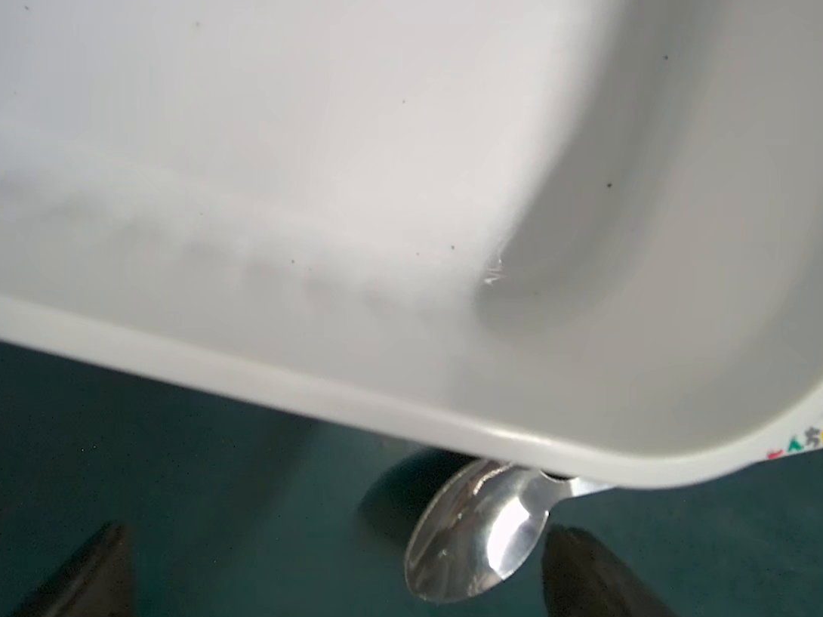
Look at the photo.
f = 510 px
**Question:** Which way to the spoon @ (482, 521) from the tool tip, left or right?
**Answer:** right

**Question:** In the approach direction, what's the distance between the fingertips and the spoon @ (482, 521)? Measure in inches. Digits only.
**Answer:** 1.2

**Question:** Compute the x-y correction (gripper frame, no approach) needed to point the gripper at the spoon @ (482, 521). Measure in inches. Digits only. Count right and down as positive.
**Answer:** 1.4, 1.2

